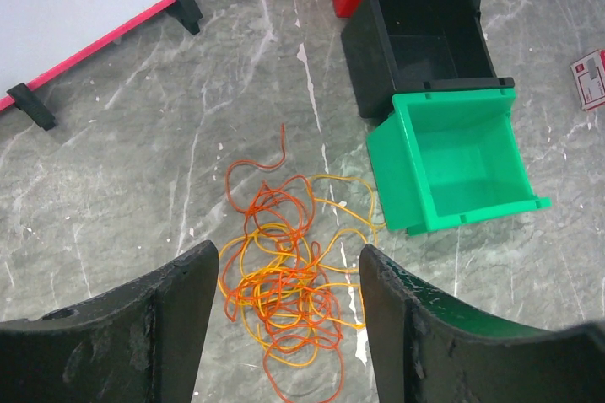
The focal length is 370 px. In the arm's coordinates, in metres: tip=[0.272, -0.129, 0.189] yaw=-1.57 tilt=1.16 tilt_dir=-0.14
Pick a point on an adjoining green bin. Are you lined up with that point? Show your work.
Adjoining green bin: at (446, 162)
Going straight down, the gripper lands at: (232, 272)
Gap right in the image ≈ 0.230 m
Gap up in the image ≈ 0.130 m
Image right, in the arm's axes = (cos(yaw), sin(yaw)) = (cos(-1.57), sin(-1.57)) = (0.001, -1.000)
Image up, in the arm's axes = (-sin(yaw), cos(yaw)) = (1.000, 0.001)
Move = gap right × image right + gap up × image up = 0.230 × (0.001, -1.000) + 0.130 × (1.000, 0.001) = (0.130, -0.230) m
New position = tip + move = (0.272, -0.129) + (0.130, -0.230) = (0.402, -0.359) m
Distance to move = √(0.130² + (-0.230)²) = 0.264 m
Lined up (within 0.02 m)? 0.264 ≥ 0.02, so no
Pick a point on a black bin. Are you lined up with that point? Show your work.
Black bin: at (414, 41)
Going straight down, the gripper lands at: (232, 272)
Gap right in the image ≈ 0.195 m
Gap up in the image ≈ 0.276 m
Image right, in the arm's axes = (cos(yaw), sin(yaw)) = (cos(-1.57), sin(-1.57)) = (0.001, -1.000)
Image up, in the arm's axes = (-sin(yaw), cos(yaw)) = (1.000, 0.001)
Move = gap right × image right + gap up × image up = 0.195 × (0.001, -1.000) + 0.276 × (1.000, 0.001) = (0.276, -0.195) m
New position = tip + move = (0.272, -0.129) + (0.276, -0.195) = (0.548, -0.324) m
Distance to move = √(0.276² + (-0.195)²) = 0.338 m
Lined up (within 0.02 m)? 0.338 ≥ 0.02, so no
